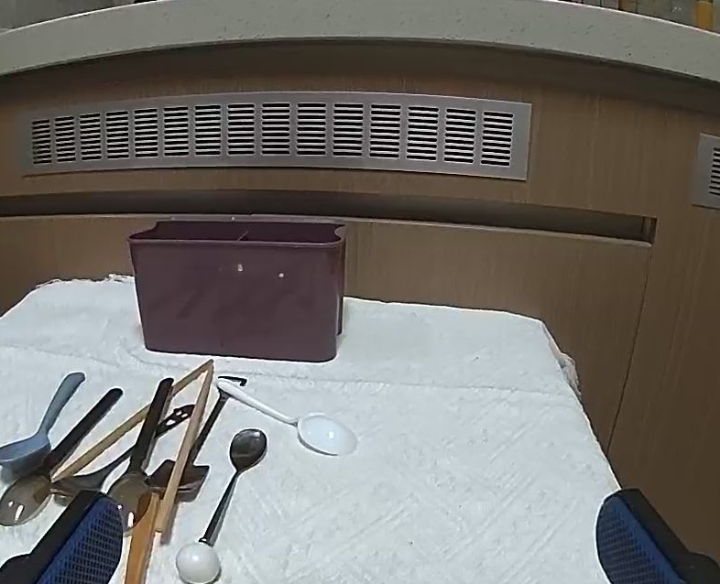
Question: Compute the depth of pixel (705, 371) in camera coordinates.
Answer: 589 millimetres

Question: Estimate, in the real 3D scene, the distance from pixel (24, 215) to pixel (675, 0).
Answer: 1231 millimetres

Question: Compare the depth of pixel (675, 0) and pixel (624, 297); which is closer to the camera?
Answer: pixel (624, 297)

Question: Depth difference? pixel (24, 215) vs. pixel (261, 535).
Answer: 353 millimetres

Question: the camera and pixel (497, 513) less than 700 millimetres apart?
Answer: yes

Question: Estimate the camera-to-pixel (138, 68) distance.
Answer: 557 millimetres

